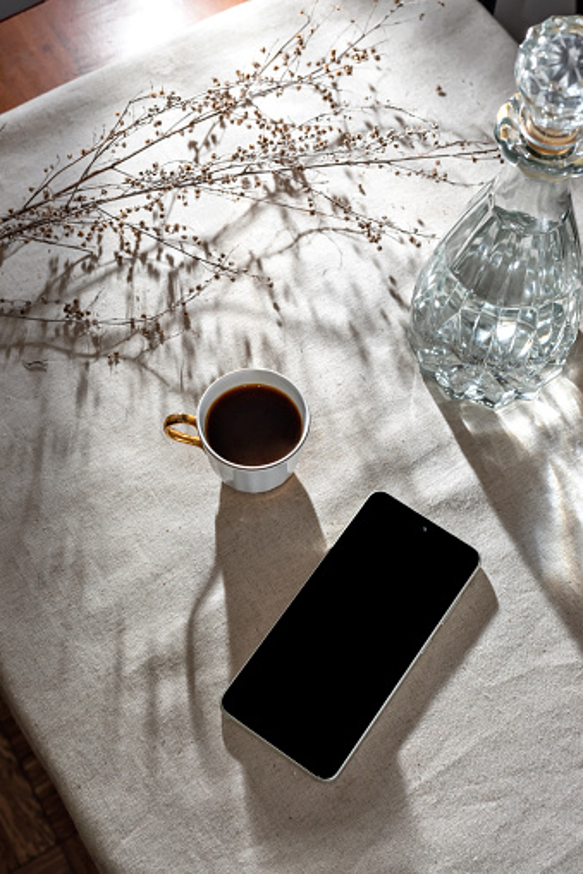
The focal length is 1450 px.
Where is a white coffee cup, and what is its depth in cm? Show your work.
Position in the image: (229, 467)
Endpoints: (172, 413), (296, 460)
Apparent size = sqrt((296 - 172)^2 + (460 - 413)^2) = 133 px
Real size ≈ 7.3 cm
Depth = focal length * real size / apparent size = 1450 * 7.3 / 133 = 79.6 cm
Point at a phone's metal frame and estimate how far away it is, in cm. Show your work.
Position in the image: (396, 685)
Endpoints: (272, 747), (468, 544)
Apparent size = sqrt((468 - 272)^2 + (747 - 544)^2) = 282 px
Real size ≈ 15.1 cm
Depth = focal length * real size / apparent size = 1450 * 15.1 / 282 = 77.6 cm
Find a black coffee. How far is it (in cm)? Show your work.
Position in the image: (253, 425)
Endpoints: (205, 427), (300, 424)
Apparent size = sqrt((300 - 205)^2 + (427 - 424)^2) = 95 px
Real size ≈ 5.2 cm
Depth = focal length * real size / apparent size = 1450 * 5.2 / 95 = 79.4 cm
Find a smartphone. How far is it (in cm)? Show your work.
Position in the image: (349, 637)
Endpoints: (270, 744), (432, 523)
Apparent size = sqrt((432 - 270)^2 + (744 - 523)^2) = 274 px
Real size ≈ 14.6 cm
Depth = focal length * real size / apparent size = 1450 * 14.6 / 274 = 77.3 cm
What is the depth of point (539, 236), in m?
0.757
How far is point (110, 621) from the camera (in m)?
0.789
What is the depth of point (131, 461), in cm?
82.9
